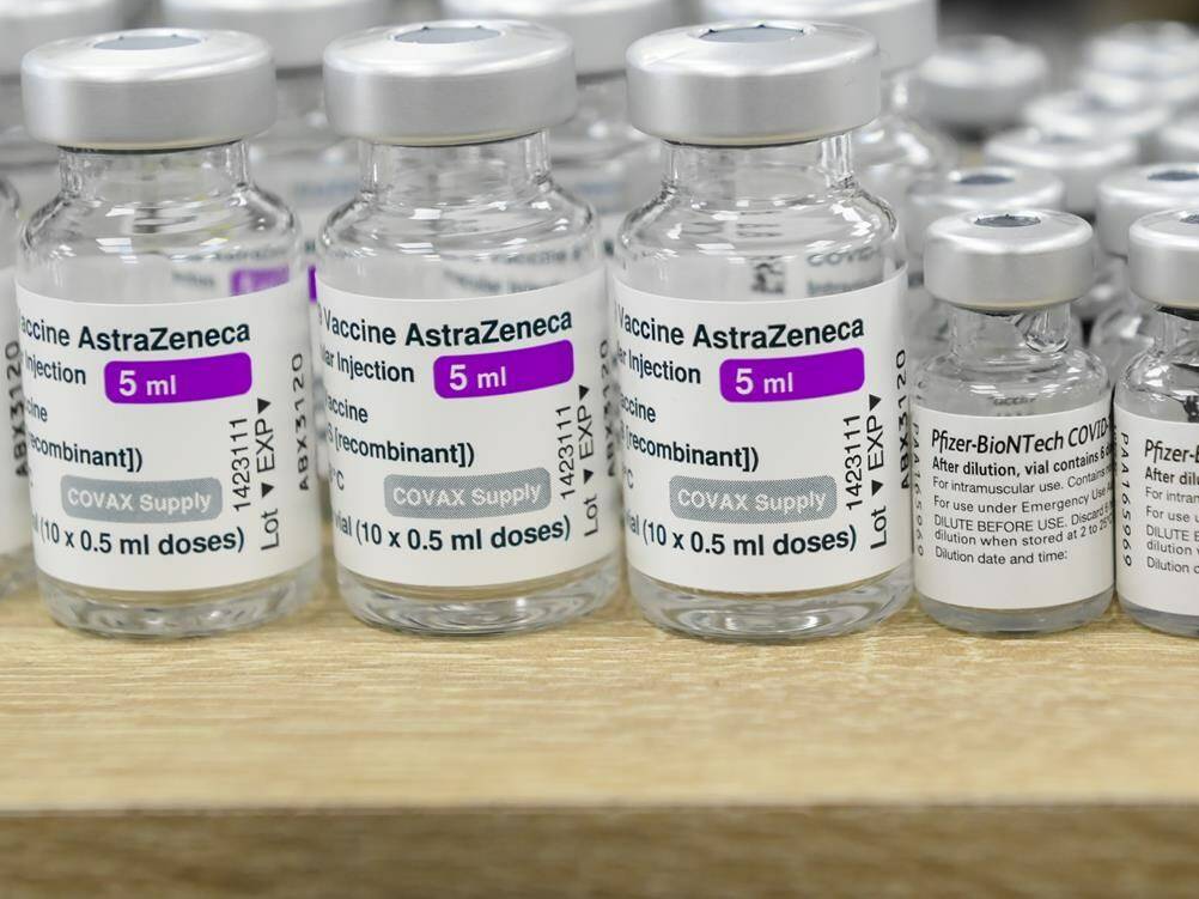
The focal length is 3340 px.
(1) Is the breadth of the astrazeneca vaccine vial near (761,342) smaller than 0.047 metres? Format: JSON
Solution: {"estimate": true}
(2) Give me the width of the white vial label near (469,433), please. Measure in m. Format: JSON
Solution: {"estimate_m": 0.023}
(3) From the image, estimate how long the vial flip-top cap near (147,90) really is. Measure in m. Format: JSON
Solution: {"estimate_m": 0.020}
(4) How big is the astrazeneca vaccine vial near (761,342) along its longest side, in m? Format: JSON
Solution: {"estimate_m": 0.049}
